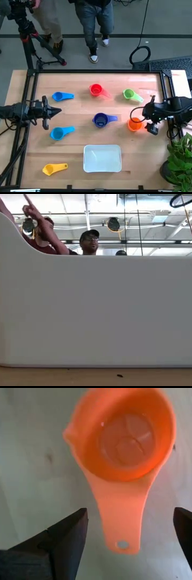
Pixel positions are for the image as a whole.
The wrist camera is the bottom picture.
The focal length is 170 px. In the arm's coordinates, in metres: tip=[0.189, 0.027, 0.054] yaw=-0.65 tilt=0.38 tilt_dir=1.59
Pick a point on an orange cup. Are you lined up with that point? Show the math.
Orange cup: pixel (125, 433)
Where the gripper would land: (133, 509)
Offset right in the picture ~ -0.013 m
Offset up in the picture ~ 0.062 m
Picture right, in the arm's axes = (cos(yaw), sin(yaw)) = (cos(-0.65), sin(-0.65)) = (0.796, -0.605)
Picture up, in the arm's axes = (-sin(yaw), cos(yaw)) = (0.605, 0.796)
Move = offset right * picture right + offset up * picture up = -0.013 * (0.796, -0.605) + 0.062 * (0.605, 0.796) = (0.027, 0.057) m
Target = tip + move = (0.189, 0.027) + (0.027, 0.057) = (0.216, 0.084) m
Length of the move = sqrt(0.027**2 + 0.057**2) = 0.063 m
Lined up (within 0.02 m)? 0.063 >= 0.02, so no
